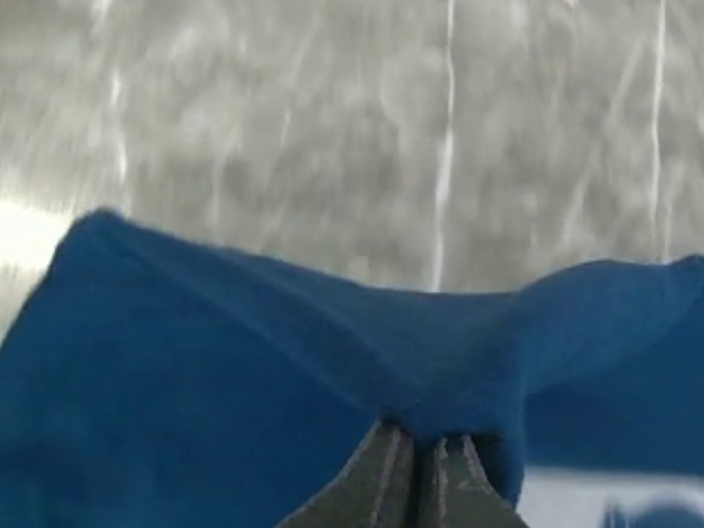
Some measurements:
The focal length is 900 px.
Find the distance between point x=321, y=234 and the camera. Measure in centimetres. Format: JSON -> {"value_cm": 36.4}
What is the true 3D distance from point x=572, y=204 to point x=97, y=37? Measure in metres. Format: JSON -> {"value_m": 0.201}
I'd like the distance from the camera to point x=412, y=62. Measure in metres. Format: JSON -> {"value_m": 0.373}
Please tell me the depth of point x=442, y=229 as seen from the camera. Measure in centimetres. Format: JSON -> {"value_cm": 37.4}
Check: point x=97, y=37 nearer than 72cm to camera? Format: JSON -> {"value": true}
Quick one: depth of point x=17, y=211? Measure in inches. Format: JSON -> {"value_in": 13.5}
